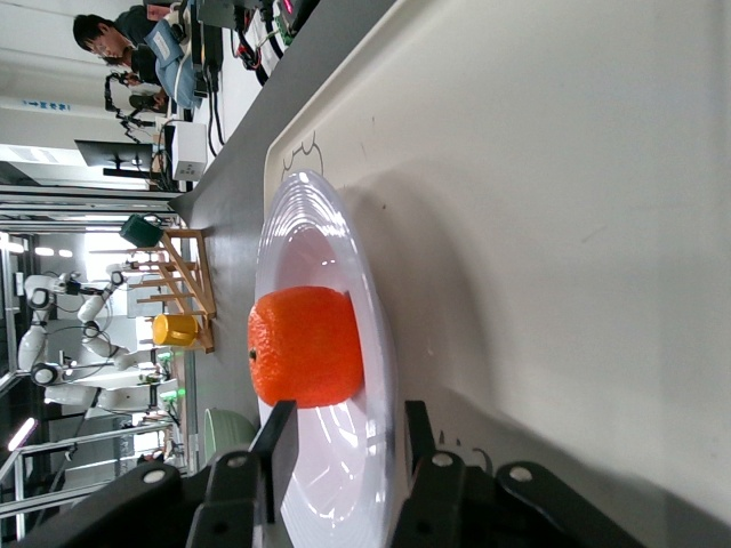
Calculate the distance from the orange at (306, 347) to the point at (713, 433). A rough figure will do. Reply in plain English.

approx 6 inches

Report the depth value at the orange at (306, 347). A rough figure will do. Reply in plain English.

Somewhere near 8 inches.

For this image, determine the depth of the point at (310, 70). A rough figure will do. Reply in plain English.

The depth is 13 inches.

